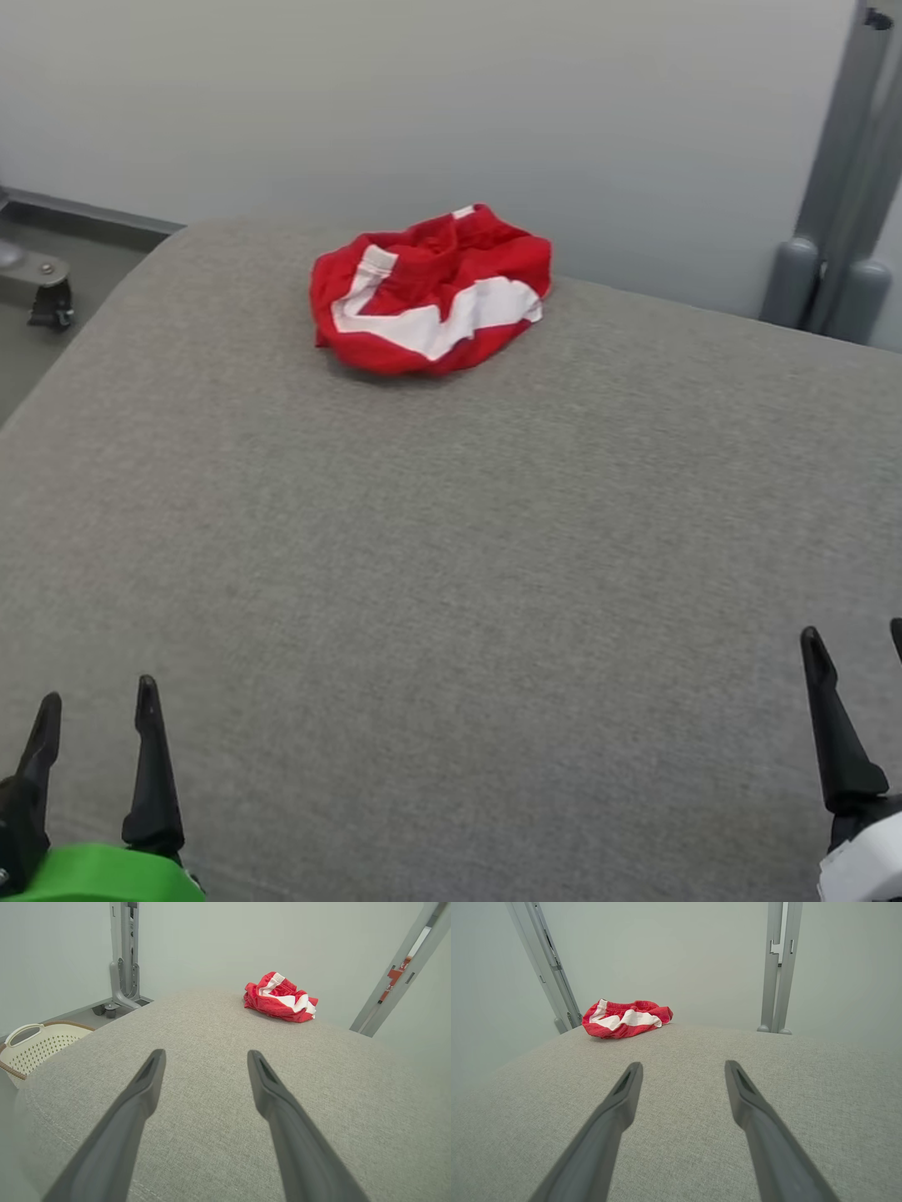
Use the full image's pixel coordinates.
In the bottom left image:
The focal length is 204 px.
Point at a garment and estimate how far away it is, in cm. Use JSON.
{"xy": [279, 998], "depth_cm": 39.6}
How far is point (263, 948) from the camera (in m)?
0.747
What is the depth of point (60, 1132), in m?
0.199
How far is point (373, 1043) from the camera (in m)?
0.408
